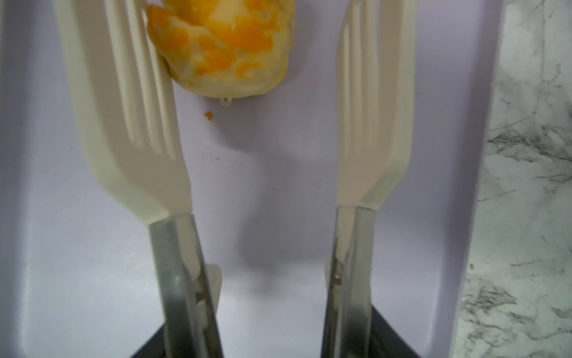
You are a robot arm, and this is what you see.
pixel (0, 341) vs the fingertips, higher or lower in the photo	lower
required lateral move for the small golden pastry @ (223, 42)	left
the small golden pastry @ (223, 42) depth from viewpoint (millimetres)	70
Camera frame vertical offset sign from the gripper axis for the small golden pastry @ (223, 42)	up
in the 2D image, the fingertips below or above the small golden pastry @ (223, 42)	below
